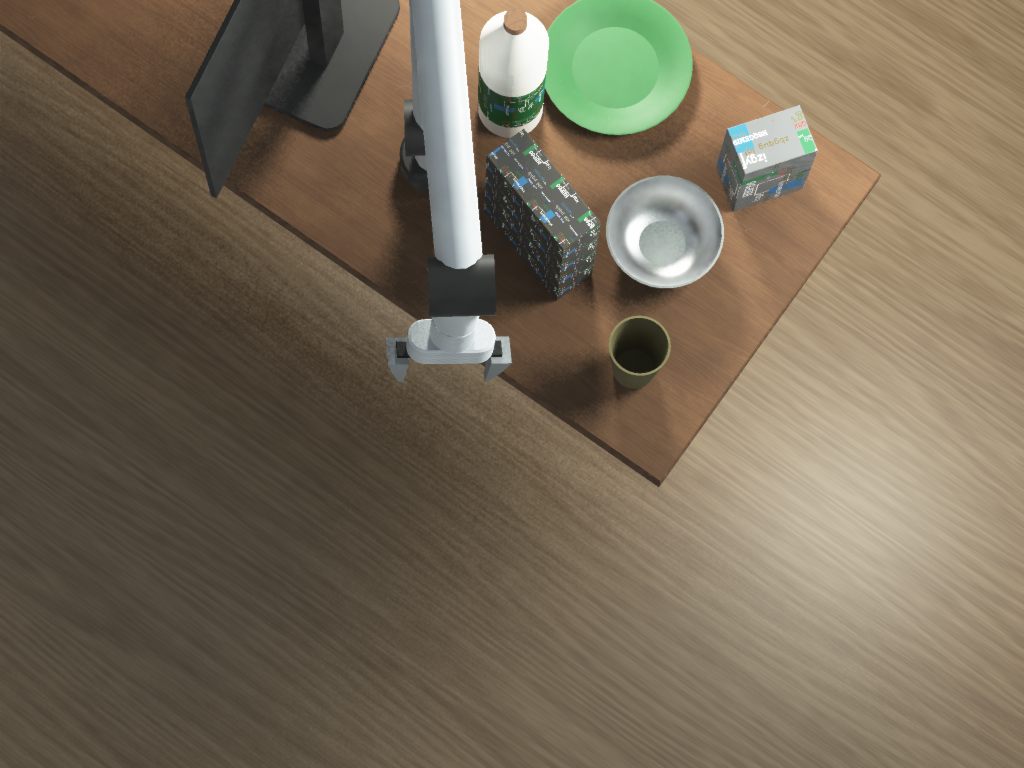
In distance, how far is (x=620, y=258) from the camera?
11.869 feet

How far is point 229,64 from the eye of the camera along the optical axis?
3.274 metres

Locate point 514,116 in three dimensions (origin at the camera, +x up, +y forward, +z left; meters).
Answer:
(0.352, 3.606, -0.003)

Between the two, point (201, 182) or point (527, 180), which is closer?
point (527, 180)

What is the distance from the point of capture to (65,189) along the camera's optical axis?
4.454 meters

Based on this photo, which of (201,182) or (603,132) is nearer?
(603,132)

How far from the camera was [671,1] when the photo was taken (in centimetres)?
456.0

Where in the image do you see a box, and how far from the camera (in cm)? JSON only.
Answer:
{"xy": [540, 214], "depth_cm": 342.2}

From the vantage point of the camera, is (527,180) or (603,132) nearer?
(527,180)

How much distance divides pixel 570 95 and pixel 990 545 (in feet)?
3.733

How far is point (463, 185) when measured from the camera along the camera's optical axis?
10.654 ft

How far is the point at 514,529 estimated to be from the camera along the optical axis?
170.39 inches

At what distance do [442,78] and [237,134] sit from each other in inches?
14.40

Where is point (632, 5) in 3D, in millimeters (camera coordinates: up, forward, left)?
(514, 3720, -164)

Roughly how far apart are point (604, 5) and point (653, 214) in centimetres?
30.1

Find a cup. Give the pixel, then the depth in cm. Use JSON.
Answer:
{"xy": [638, 350], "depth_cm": 361.0}

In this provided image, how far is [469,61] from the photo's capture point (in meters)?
3.712

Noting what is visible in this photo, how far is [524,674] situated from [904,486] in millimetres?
677

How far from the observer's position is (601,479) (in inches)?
171.32
